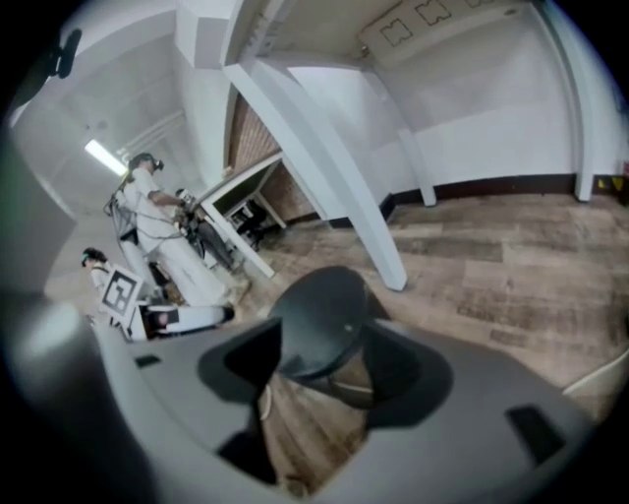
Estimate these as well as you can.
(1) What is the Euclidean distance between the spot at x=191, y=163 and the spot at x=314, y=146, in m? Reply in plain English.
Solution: Straight-line distance, the spot at x=191, y=163 to the spot at x=314, y=146: 5.765 meters.
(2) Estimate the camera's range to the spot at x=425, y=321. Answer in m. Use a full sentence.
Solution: Seen from the camera, the spot at x=425, y=321 lies at a depth of 0.312 meters.
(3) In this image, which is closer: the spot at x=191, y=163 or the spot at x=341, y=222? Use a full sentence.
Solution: Of the spot at x=191, y=163 and the spot at x=341, y=222, nearest the camera position is the spot at x=341, y=222.
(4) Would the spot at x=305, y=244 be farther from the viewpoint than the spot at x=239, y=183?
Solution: yep
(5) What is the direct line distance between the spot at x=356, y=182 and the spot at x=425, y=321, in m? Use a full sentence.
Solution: The actual distance between the spot at x=356, y=182 and the spot at x=425, y=321 is close to 0.387 meters.
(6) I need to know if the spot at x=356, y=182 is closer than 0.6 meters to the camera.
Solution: yep
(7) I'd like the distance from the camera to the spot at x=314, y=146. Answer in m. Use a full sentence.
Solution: The spot at x=314, y=146 is at a depth of 0.254 meters.
